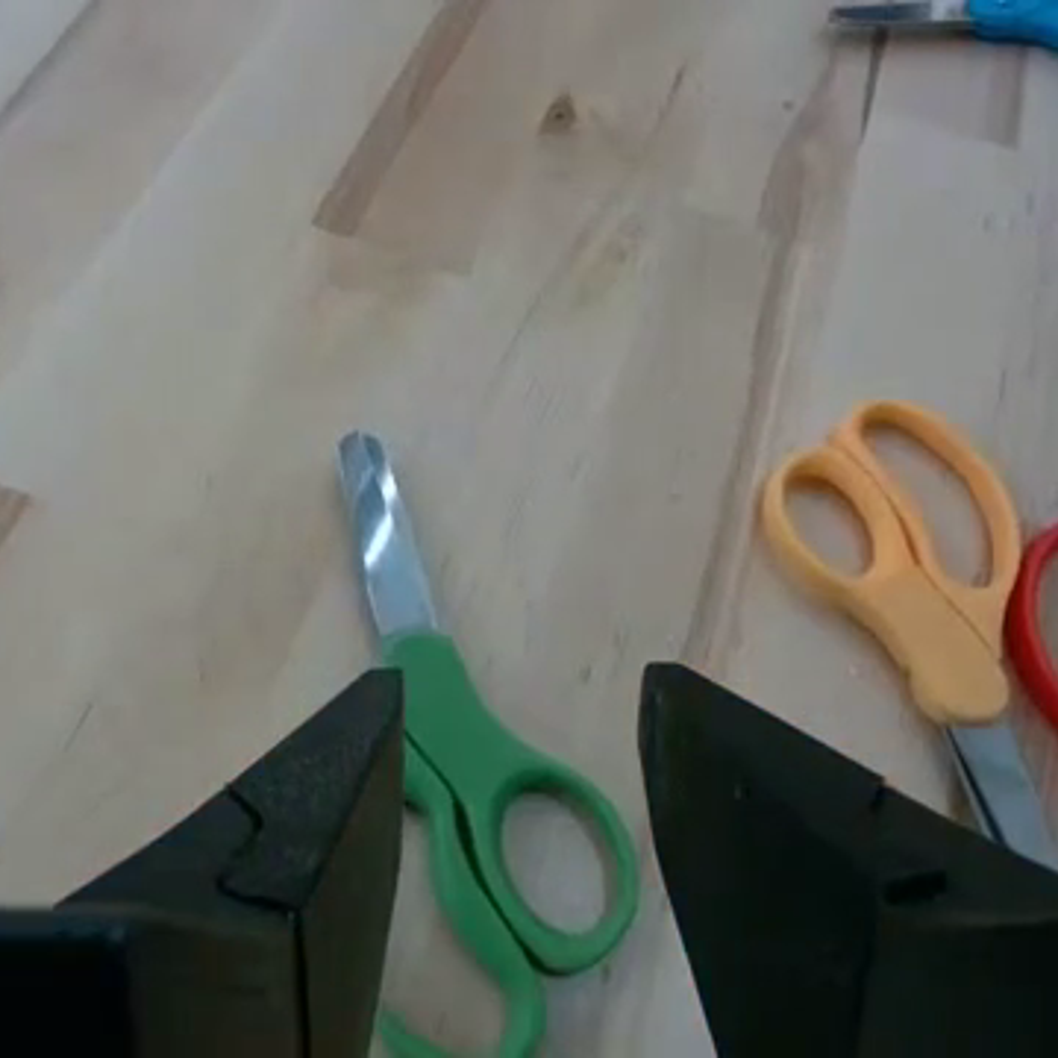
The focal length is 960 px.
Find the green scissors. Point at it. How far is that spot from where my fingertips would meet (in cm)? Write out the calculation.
Where the fingertips would meet: pixel (525, 705), depth ≈ 11.0 cm
Green scissors: pixel (471, 765), depth ≈ 17.9 cm
Forward = object depth - fingertip depth = 17.9 - 11.0 = 6.9 cm
Right of the fingertips ≈ -0.4 cm
Down from the fingertips ≈ 2.3 cm
Distance = sqrt(forward^2 + right^2 + down^2) = sqrt(6.9^2 + (-0.4)^2 + 2.3^2) = 7.3 cm
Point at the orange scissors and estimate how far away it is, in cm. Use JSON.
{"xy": [930, 615], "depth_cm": 19.8}
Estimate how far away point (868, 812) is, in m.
0.070
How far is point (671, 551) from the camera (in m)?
0.210
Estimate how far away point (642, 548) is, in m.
0.210
